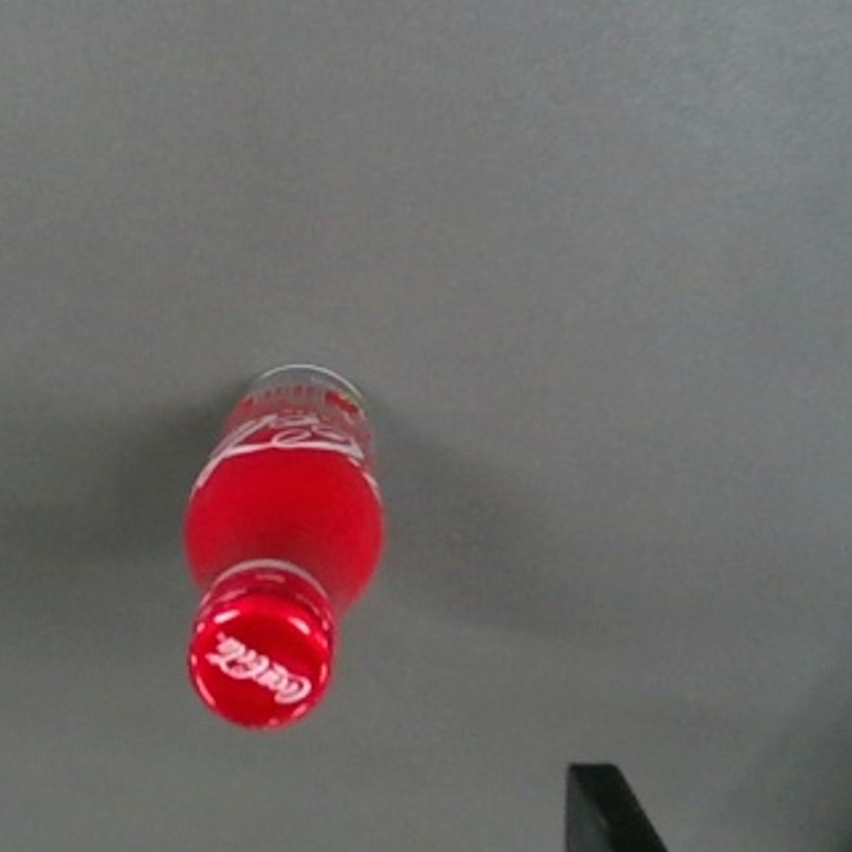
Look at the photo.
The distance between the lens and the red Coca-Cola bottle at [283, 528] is 23.5 cm.
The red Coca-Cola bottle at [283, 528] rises 18.4 cm from the tabletop.
